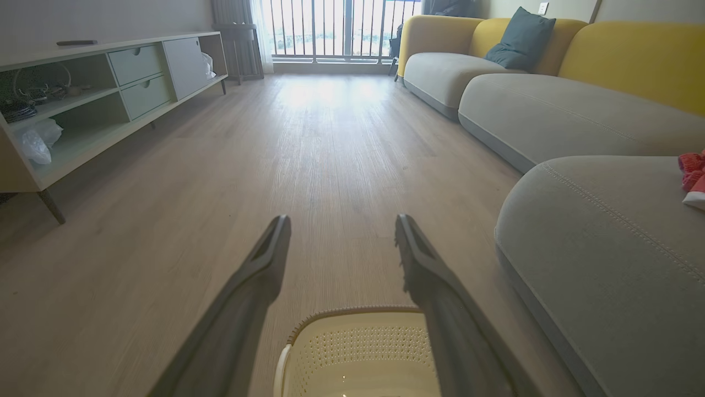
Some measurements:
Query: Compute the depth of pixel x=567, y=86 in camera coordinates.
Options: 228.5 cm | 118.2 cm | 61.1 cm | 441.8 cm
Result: 118.2 cm
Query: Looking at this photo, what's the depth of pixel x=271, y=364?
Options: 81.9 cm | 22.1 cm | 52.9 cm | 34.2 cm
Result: 52.9 cm
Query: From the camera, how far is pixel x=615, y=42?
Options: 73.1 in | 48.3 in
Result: 48.3 in
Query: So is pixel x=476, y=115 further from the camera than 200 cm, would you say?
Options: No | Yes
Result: No
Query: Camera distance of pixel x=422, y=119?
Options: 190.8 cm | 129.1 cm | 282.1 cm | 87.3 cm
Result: 190.8 cm
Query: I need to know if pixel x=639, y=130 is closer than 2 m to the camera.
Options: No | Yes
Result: Yes
